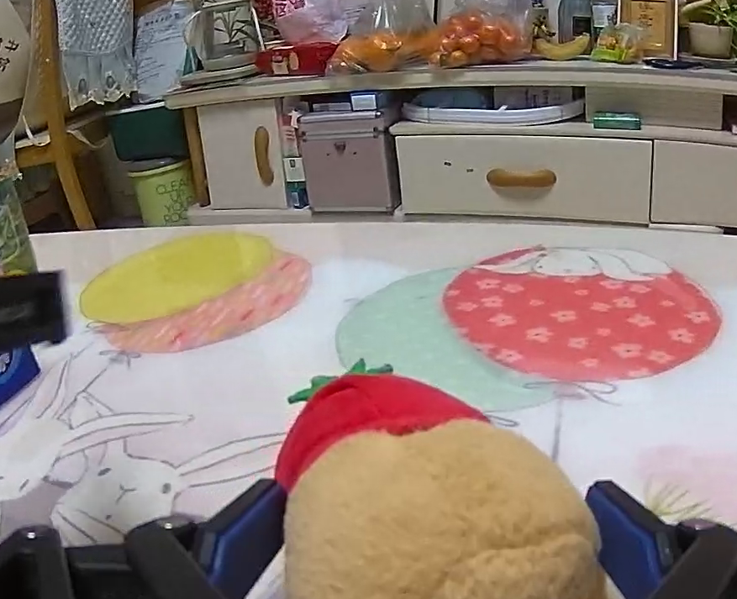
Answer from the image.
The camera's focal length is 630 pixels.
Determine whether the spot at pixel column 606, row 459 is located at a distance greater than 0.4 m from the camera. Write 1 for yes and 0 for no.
0

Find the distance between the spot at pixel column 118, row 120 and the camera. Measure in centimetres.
156.5 cm

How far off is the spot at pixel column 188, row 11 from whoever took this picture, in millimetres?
1547 mm

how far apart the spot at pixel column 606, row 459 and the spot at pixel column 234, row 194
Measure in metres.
1.382 m

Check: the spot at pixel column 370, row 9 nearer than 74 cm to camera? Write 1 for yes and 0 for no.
0

